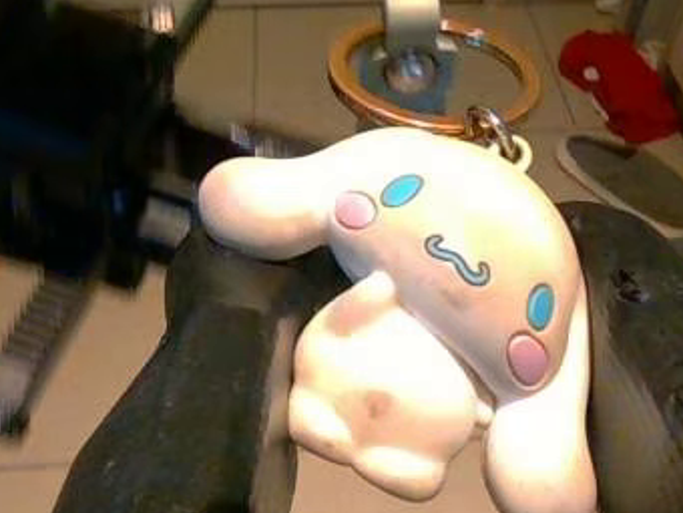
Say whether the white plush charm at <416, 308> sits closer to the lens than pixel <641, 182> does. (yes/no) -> Yes.
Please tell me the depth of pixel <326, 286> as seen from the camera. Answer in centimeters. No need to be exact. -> 9
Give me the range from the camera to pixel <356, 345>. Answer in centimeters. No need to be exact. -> 8
